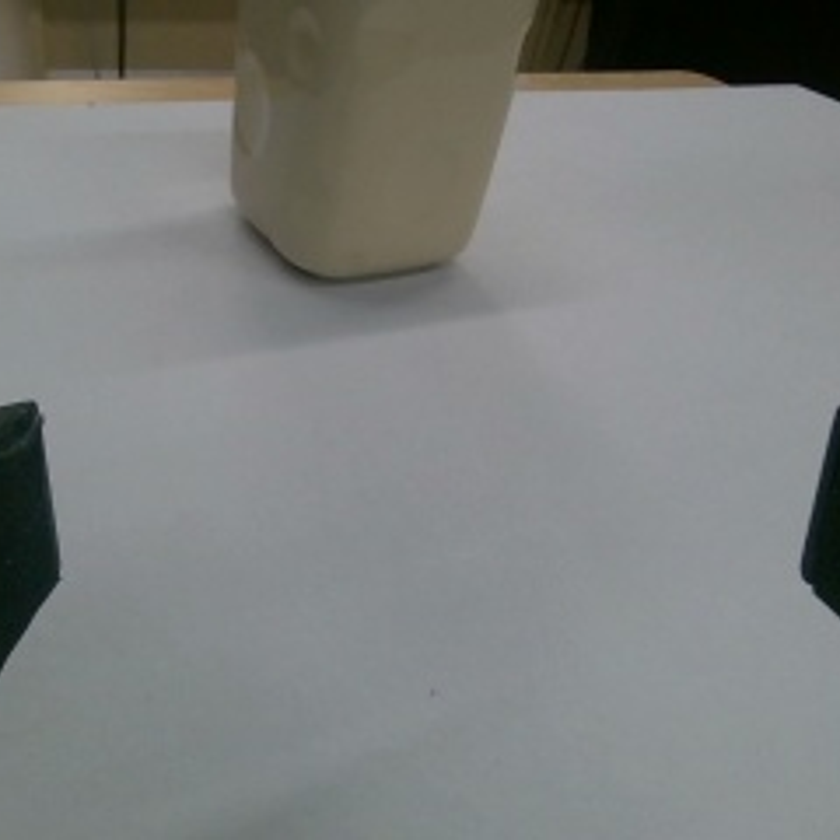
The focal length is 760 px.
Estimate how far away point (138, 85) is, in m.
0.468
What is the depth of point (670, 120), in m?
0.508
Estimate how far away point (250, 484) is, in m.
0.197
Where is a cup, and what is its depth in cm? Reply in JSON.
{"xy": [372, 131], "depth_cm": 23.8}
